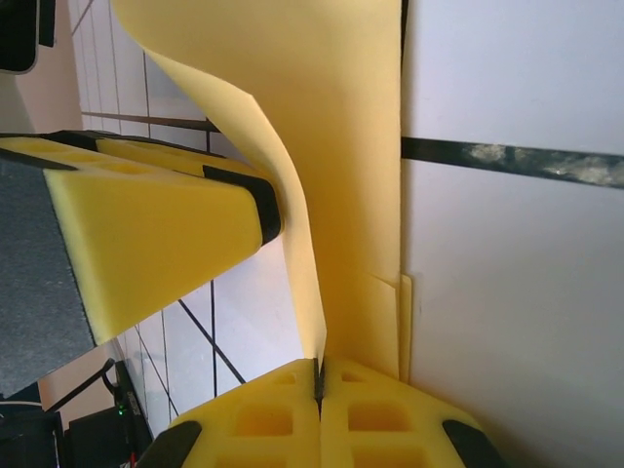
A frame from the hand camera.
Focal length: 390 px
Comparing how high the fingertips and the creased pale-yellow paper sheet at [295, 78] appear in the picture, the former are lower.
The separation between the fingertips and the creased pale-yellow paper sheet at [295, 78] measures 71 millimeters.
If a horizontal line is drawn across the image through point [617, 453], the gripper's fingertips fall above it.
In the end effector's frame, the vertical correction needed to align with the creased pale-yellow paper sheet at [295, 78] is 66 millimeters up.
